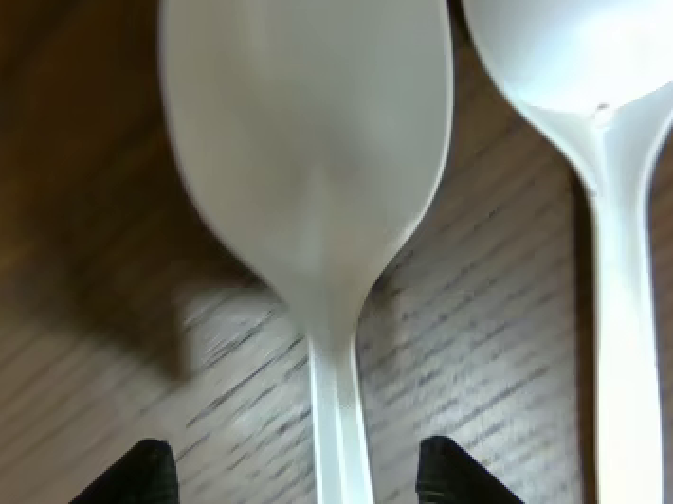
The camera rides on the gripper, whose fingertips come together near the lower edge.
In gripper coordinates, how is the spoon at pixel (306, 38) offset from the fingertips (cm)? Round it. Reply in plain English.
That's 0 cm right, 6 cm up and 2 cm forward.
